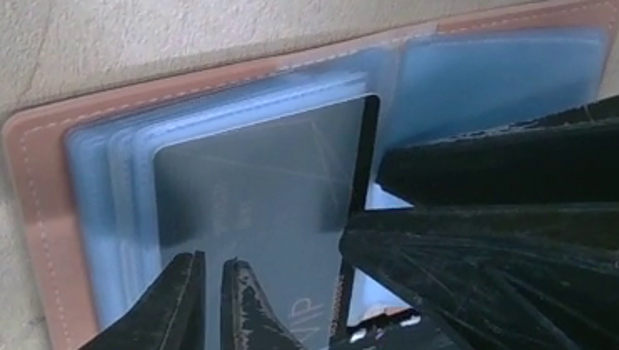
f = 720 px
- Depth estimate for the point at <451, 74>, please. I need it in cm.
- 18.2 centimeters from the camera.
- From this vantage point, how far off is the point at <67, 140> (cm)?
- Maybe 14.5 centimeters.
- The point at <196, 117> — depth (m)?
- 0.153 meters, roughly.
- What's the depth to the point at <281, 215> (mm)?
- Roughly 178 millimeters.
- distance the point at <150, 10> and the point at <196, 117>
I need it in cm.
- roughly 2.6 centimeters
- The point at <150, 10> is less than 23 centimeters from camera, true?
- yes
